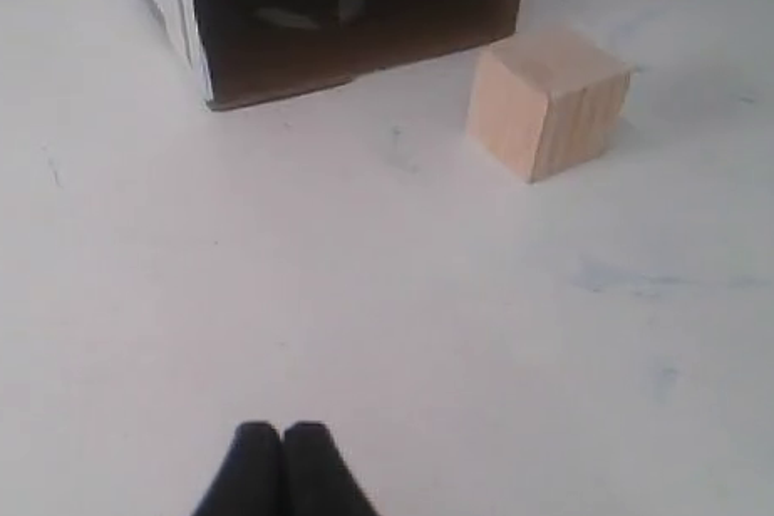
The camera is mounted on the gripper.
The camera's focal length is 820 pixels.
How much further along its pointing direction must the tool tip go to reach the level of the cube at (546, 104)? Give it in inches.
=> 13.8 inches
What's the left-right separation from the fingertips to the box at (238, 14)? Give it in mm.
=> Left 21 millimetres
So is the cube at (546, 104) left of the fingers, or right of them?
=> Right
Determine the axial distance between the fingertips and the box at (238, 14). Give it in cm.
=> 44.2 centimetres
